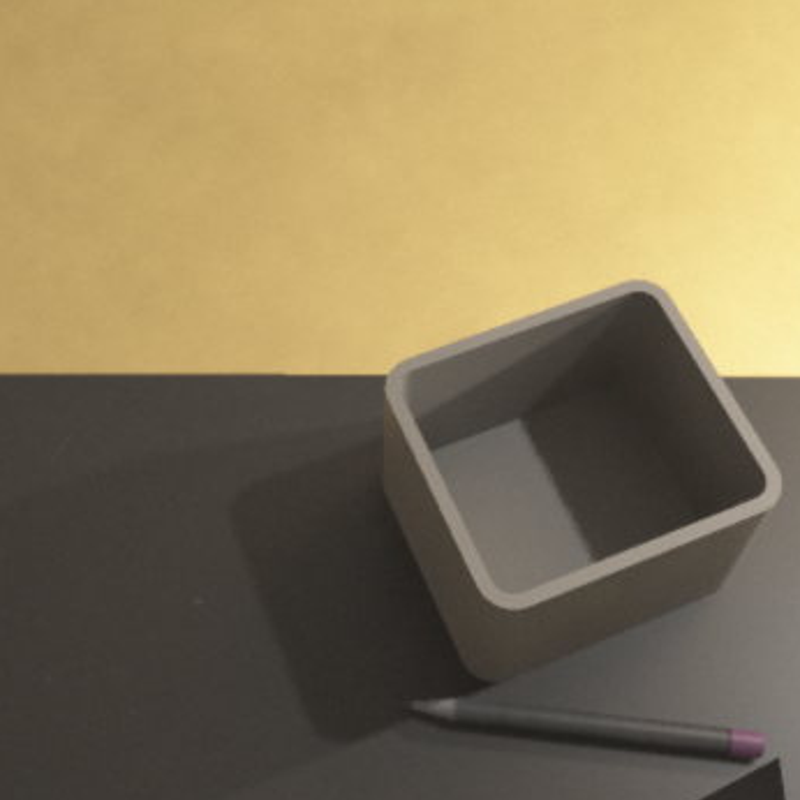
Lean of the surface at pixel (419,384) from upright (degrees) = 0 deg
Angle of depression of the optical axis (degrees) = 61 deg
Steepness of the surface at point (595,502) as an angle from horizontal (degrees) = 0 deg
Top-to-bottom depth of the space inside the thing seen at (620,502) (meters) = 0.077 meters
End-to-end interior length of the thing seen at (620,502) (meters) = 0.110 meters
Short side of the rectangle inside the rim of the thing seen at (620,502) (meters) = 0.096 meters
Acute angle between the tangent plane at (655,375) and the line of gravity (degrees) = 0 deg
